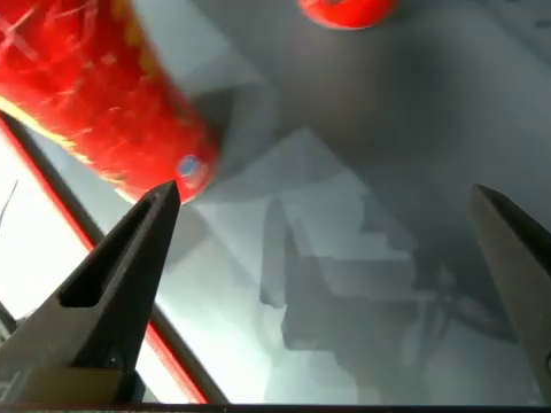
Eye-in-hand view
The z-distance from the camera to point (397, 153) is 24 cm.
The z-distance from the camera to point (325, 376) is 21 cm.
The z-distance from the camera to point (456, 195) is 23 cm.
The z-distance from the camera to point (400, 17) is 26 cm.
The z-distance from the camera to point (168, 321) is 22 cm.
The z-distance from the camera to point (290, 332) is 22 cm.
